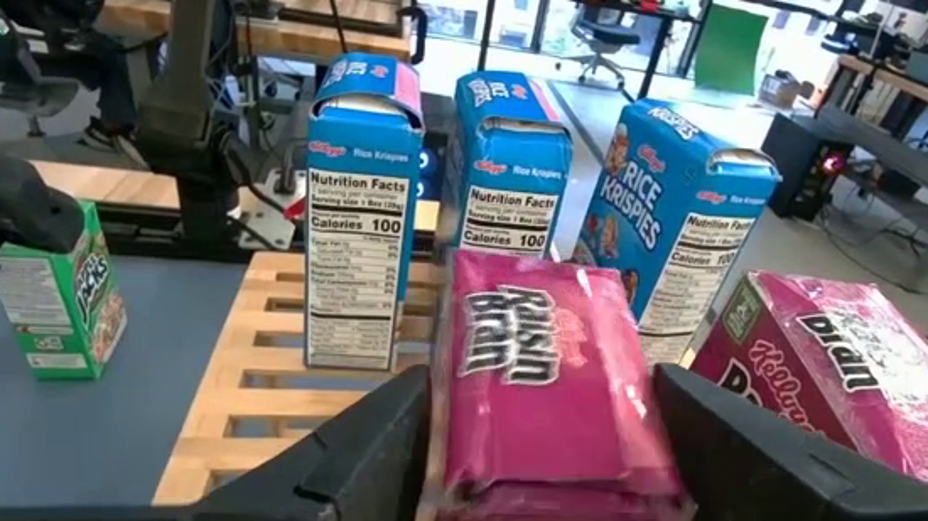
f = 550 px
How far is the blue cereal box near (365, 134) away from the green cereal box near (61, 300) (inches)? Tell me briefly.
Around 13.0in, point to point.
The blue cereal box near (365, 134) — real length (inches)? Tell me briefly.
Around 5.2in long.
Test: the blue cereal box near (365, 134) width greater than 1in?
Yes.
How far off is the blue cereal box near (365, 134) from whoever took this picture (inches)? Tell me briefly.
Close to 7.4in.
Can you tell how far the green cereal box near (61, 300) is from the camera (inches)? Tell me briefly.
Its depth is about 15.0in.
